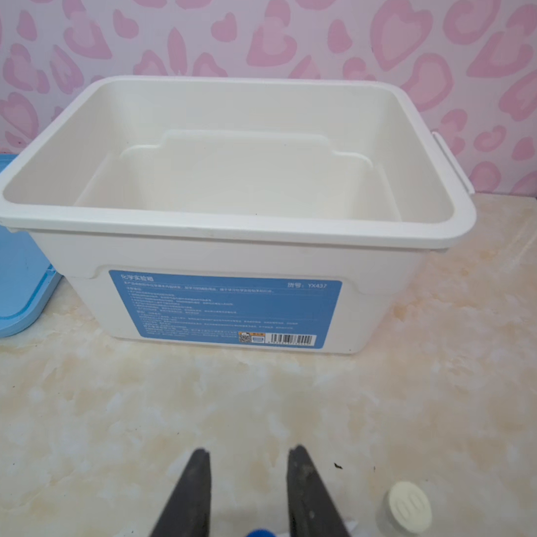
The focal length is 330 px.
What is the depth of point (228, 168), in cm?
41.3
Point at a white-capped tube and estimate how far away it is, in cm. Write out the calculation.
Pixel: (409, 508)
Opposite edges: (392, 517), (427, 497)
Span in the image = sqrt((427 - 392)**2 + (517 - 497)**2) = 40 px
Real span ~ 1.5 cm
Distance from the camera = focal length * real span / span in the image = 330 * 1.5 / 40 = 12.4 cm
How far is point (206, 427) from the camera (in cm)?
29.3
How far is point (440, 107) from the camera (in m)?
0.478
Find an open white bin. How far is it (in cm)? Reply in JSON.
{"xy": [237, 252], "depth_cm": 22.4}
